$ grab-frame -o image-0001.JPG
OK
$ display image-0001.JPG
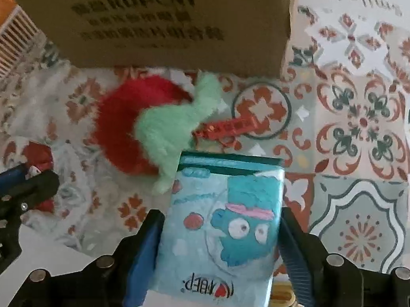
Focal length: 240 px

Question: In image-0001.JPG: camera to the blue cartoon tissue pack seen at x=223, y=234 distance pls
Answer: Approximately 97 millimetres

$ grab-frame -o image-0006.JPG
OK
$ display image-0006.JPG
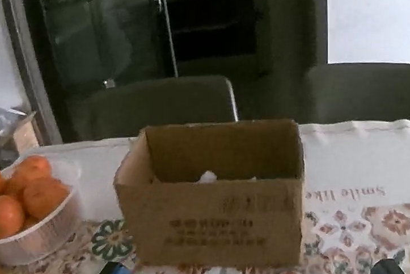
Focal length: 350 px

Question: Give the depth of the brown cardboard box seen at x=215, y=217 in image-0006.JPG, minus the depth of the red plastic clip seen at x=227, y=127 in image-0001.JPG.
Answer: 228 millimetres

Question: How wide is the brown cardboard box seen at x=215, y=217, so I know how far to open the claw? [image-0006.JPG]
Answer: Approximately 227 millimetres

